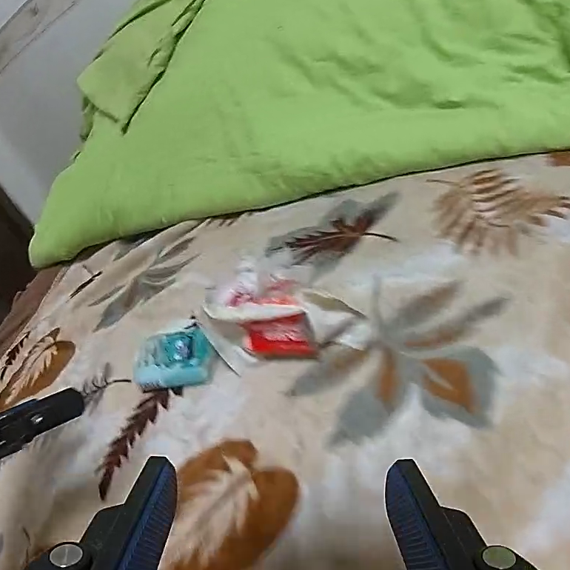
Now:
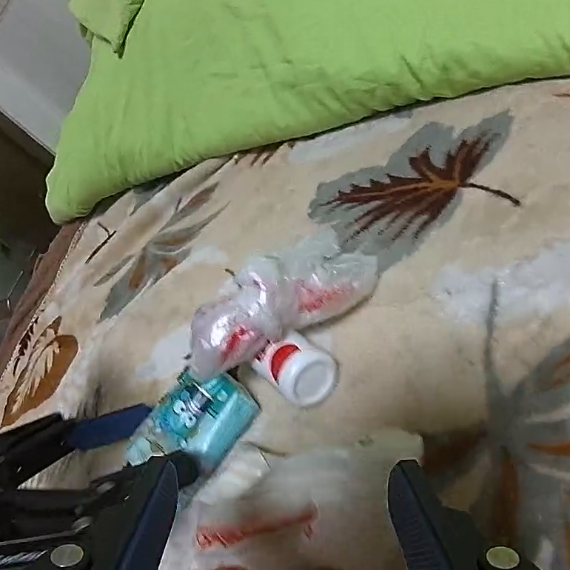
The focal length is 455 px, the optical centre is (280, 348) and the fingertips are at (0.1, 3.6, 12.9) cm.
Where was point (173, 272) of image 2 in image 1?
[165, 290]
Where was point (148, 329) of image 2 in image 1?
[149, 323]
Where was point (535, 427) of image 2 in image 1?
[403, 336]
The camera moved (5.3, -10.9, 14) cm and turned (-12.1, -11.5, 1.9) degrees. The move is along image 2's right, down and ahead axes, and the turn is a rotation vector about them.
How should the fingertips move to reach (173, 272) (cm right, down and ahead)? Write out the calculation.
Same point in image 1: (165, 290)
Lens distortion: small
With the camera's turn undone = (165, 290) rotated by (12.1, 11.5, -1.9) degrees = (252, 194)
Shift in x = 252 − 173 = 79 px
Pixels from centre = 252 − 280 = -28 px
Depth = (focal length × move right − pixels from centre × move ahead) / shift = (455 × 5.3 − (-28) × 14) / 79 = (2411.5 − (-392)) / 79 = 2803.5 / 79 = 35.5 cm
Right of the camera ≈ -8.5 cm
Down from the camera ≈ -6.0 cm
Offset = (right, down, depth) − fingertips = (-8.5, -6.0, 35.5) − (0.1, 3.6, 12.9) = (-8.6, -9.6, 22.6) cm
Is that point where the fingertips would close? no
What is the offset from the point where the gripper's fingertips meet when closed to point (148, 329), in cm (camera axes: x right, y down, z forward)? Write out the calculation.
Same point in image 1: (149, 323)
Lens distortion: small
With the camera's turn undone = (149, 323) rotated by (12.1, 11.5, -1.9) degrees = (239, 229)
Shift in y = 229 − 329 = -100 px
Pixels from centre = 229 − 348 = -119 px
Depth = (focal length × move down − pixels from centre × move ahead) / shift = (455 × (-10.9) − (-119) × 14) / (-100) = (-4959.5 − (-1666)) / (-100) = -3293.5 / (-100) = 32.9 cm
Right of the camera ≈ -9.8 cm
Down from the camera ≈ -1.4 cm
Offset = (right, down, depth) − fingertips = (-9.8, -1.4, 32.9) − (0.1, 3.6, 12.9) = (-9.9, -5.0, 20.0) cm
Is that point where the fingertips would close? no
